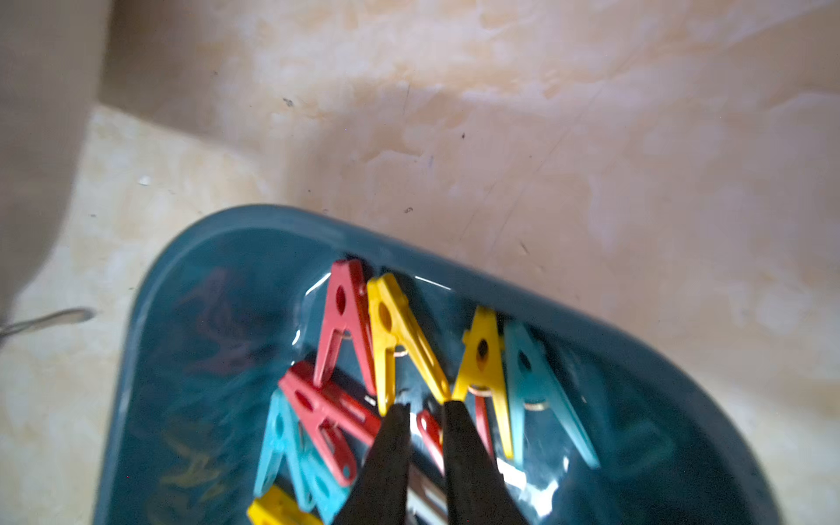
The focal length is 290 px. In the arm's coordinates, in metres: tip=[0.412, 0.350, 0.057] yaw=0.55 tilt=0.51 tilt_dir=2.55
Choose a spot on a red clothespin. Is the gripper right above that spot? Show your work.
Red clothespin: pixel (429, 438)
Spot straight below the gripper: (448, 390)
Error right in the image: about -0.008 m
Error up in the image: about -0.023 m
Image right, in the arm's axes = (cos(yaw), sin(yaw)) = (cos(0.55), sin(0.55)) = (0.853, 0.523)
Image up, in the arm's axes = (-sin(yaw), cos(yaw)) = (-0.523, 0.853)
Move = error right * image right + error up * image up = -0.008 * (0.853, 0.523) + (-0.023) * (-0.523, 0.853) = (0.005, -0.024) m
Target = tip + move = (0.412, 0.350) + (0.005, -0.024) = (0.417, 0.326) m
Distance to move = sqrt(0.005^2 + (-0.024)^2) = 0.025 m
Lined up (within 0.02 m)? 0.025 >= 0.02, so no
